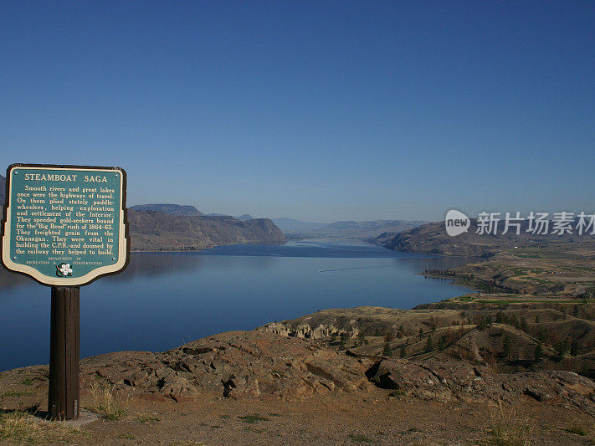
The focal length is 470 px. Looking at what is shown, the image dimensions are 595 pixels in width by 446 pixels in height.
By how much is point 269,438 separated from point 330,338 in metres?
39.4

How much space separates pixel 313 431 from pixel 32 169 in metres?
5.85

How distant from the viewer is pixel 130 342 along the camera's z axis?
49.8m

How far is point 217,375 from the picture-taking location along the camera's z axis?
9558 millimetres

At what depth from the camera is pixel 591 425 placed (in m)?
8.22

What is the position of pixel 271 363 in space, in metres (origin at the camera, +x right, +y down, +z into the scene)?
(-0.56, 3.06, 10.15)

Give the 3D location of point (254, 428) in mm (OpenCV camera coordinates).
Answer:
(-643, 3103, 7045)

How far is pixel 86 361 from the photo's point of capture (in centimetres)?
1132

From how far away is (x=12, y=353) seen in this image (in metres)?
44.7

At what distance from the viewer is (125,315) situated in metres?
63.3

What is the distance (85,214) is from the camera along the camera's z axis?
7.11 metres

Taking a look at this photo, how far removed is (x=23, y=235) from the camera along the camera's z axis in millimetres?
6973

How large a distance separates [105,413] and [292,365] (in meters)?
4.21

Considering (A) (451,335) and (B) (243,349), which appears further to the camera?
(A) (451,335)

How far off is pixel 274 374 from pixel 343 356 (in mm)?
2233

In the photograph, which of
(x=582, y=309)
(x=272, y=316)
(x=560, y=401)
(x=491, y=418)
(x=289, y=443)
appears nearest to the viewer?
(x=289, y=443)

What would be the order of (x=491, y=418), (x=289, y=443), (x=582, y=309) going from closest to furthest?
(x=289, y=443) → (x=491, y=418) → (x=582, y=309)

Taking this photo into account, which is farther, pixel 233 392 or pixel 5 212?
pixel 233 392

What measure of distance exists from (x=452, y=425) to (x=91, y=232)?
6644 millimetres

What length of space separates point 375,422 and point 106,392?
4399mm

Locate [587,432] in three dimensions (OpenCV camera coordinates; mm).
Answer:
(4717, 3400, 7610)

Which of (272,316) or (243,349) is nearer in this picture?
(243,349)

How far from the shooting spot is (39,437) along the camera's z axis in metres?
5.94
